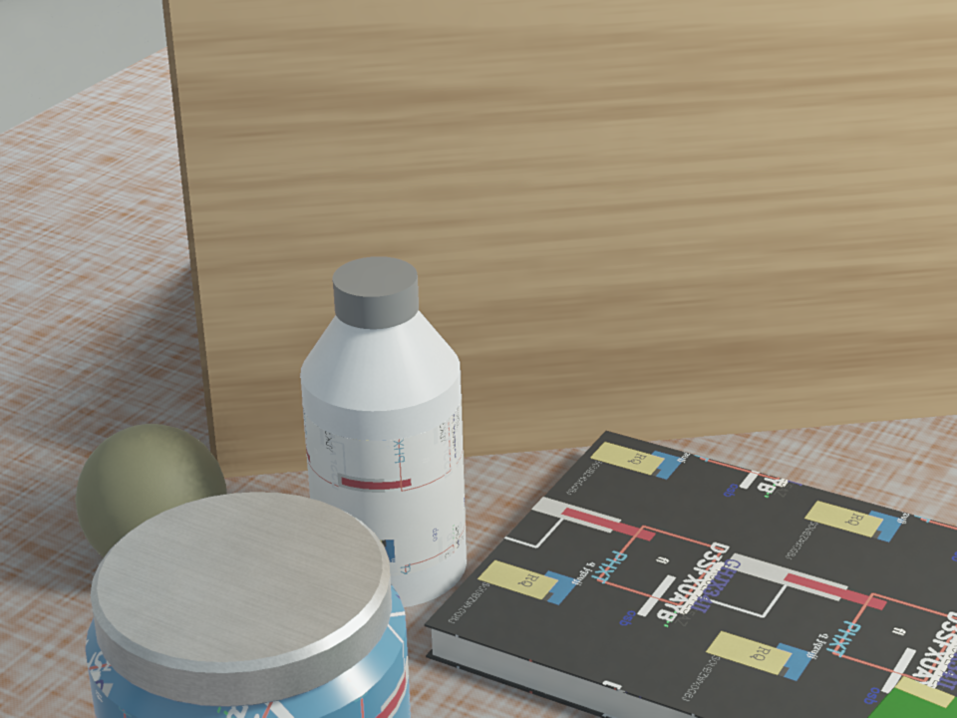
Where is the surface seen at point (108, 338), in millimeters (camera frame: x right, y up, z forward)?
(-170, 9, 948)

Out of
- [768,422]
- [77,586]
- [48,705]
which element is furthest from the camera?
[768,422]

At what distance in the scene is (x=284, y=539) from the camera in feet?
1.921

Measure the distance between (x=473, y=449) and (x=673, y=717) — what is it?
190 mm

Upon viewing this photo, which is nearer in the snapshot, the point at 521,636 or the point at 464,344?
the point at 521,636

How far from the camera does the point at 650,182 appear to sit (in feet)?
2.631

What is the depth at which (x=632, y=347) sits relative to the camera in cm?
83.9

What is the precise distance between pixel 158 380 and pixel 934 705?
0.427 m

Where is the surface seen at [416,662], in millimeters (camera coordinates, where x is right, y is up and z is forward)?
(-22, -109, 741)

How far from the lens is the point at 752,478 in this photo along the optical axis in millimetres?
810

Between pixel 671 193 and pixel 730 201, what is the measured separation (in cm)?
2.4

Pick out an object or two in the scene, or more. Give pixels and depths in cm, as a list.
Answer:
- jar (248, 615): 55.6 cm

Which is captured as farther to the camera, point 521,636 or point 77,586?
point 77,586

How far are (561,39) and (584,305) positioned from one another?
0.114m

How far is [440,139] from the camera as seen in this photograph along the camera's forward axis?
782 millimetres

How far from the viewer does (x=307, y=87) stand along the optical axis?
765 mm

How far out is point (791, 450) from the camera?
2.801 ft

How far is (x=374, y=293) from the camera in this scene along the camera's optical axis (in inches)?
28.31
